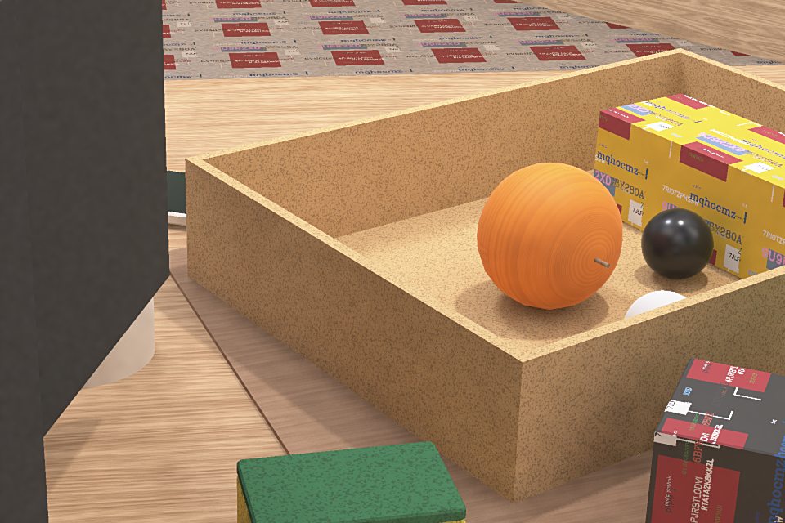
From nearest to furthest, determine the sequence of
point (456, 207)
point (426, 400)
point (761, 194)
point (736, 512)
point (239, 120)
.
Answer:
point (736, 512), point (426, 400), point (761, 194), point (456, 207), point (239, 120)

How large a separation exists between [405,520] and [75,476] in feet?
0.605

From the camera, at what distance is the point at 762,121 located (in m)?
1.159

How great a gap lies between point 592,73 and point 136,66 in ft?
1.495

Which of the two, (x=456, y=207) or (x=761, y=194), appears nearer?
(x=761, y=194)

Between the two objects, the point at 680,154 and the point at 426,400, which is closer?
the point at 426,400

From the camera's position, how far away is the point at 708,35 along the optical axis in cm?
463.0

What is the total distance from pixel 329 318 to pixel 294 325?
37mm

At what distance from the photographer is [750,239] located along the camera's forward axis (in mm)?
1023

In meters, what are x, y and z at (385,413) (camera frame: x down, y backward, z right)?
(0.077, -0.882, -0.004)

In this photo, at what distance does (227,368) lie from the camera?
93.0 centimetres

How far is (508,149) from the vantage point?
1.139 m

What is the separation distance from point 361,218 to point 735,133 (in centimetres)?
23.9

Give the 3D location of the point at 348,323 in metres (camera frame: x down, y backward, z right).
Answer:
(0.032, -0.892, -0.023)

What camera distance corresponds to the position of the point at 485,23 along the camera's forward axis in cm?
476.9

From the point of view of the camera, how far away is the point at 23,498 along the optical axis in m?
0.632

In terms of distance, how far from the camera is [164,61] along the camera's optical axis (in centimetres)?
438.3
